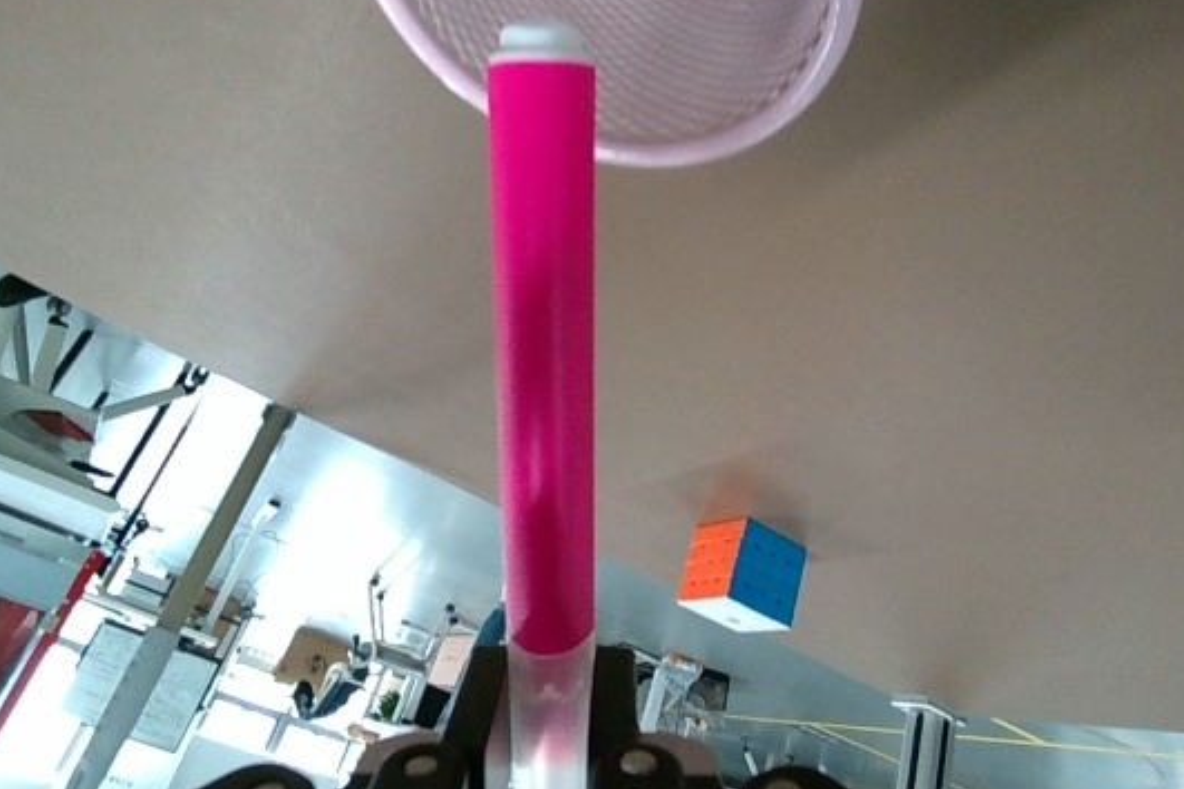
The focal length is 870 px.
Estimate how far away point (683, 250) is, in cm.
35.8
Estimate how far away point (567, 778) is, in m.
0.15
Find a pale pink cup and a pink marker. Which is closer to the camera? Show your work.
Pale pink cup: at (743, 39), depth ≈ 17.4 cm
Pink marker: at (547, 339), depth ≈ 11.6 cm
Comparison: 11.6 < 17.4
Closer: pink marker
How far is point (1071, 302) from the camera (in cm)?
31.7
